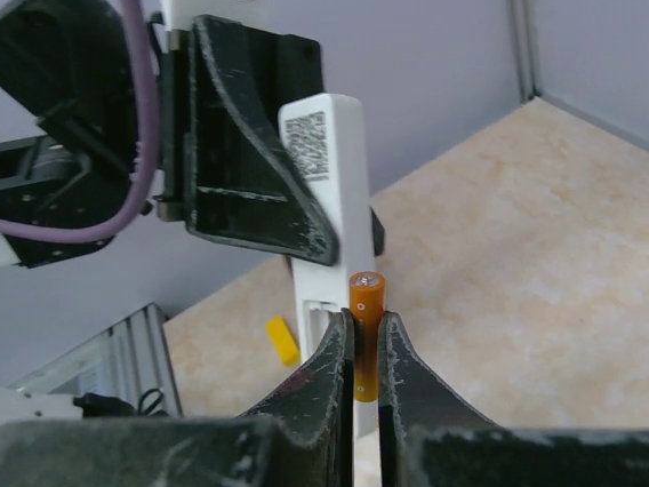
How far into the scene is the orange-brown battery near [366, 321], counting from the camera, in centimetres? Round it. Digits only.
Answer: 13
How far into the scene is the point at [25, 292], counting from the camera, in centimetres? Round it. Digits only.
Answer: 72
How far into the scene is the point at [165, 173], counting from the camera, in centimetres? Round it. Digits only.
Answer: 25
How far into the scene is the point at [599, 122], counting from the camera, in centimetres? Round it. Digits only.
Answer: 71
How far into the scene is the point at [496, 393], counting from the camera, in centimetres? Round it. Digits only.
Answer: 49
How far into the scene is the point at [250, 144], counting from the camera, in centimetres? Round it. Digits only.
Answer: 23
